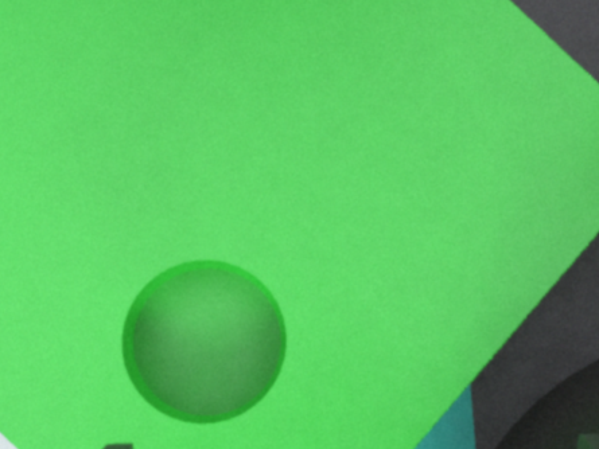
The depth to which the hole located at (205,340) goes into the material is 2.5 centimeters.
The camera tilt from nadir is 11 degrees.
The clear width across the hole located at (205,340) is 4.8 centimeters.
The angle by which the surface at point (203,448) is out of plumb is 90 degrees.
